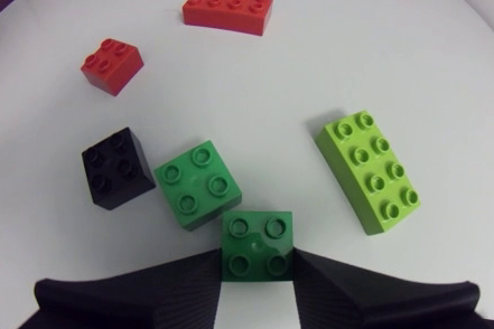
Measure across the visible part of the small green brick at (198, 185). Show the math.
True size ≈ 3.2 cm
Opposite edges: (168, 203), (228, 168)
Size in pixels = sqrt((228 - 168)^2 + (203 - 168)^2) = 69 px
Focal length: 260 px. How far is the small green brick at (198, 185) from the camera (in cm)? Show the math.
Distance from the camera = focal length * true size / size in pixels = 260 * 3.2 / 69 = 12.1 cm
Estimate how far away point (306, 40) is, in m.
0.168
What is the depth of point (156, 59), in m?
0.152
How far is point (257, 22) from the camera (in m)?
0.153
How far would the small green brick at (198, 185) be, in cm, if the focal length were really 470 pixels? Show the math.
Distance from the camera = focal length * true size / size in pixels = 470 * 3.2 / 69 = 21.8 cm
